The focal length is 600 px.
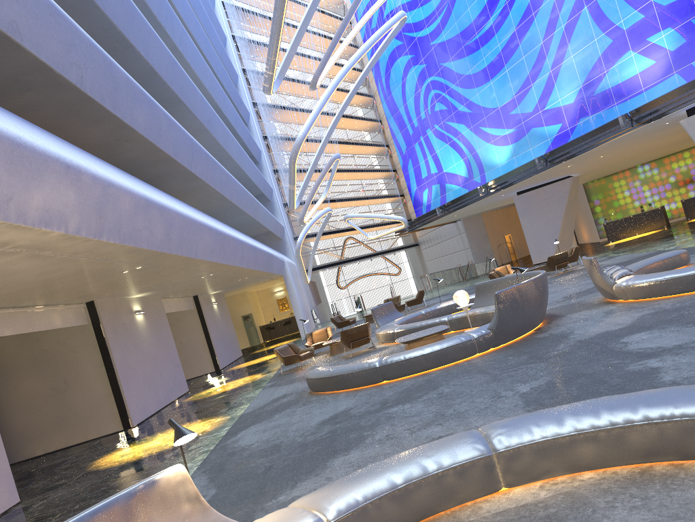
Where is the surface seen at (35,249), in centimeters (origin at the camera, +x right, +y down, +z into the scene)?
(-396, -40, 763)

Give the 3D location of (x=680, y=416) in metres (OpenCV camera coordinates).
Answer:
(2.24, 0.91, 4.05)

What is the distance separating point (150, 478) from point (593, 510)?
2.96m

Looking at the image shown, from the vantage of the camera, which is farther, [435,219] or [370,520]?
[435,219]

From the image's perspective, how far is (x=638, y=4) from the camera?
2070 centimetres

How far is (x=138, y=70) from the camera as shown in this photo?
54.1 ft

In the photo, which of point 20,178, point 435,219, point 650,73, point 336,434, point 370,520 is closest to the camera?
point 370,520

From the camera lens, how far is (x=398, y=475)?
447 cm

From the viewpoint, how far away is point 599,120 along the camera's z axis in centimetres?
2377

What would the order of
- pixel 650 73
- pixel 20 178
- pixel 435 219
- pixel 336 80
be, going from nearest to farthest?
1. pixel 20 178
2. pixel 650 73
3. pixel 336 80
4. pixel 435 219

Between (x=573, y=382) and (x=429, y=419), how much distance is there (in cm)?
175

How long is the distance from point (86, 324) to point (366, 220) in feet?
129

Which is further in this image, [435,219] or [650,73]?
[435,219]

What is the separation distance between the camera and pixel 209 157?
1763cm

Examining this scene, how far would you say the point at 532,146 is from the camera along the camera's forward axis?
91.8 feet

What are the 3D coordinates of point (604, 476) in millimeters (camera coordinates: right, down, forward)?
(1848, 1402, 4327)

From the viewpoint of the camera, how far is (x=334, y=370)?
11357 mm

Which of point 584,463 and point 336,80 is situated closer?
point 584,463

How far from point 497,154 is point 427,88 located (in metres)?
7.31

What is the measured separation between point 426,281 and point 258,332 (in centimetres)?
2778

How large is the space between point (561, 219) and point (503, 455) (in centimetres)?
2962

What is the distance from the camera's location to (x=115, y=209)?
8.64m

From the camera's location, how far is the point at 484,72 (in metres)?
29.8
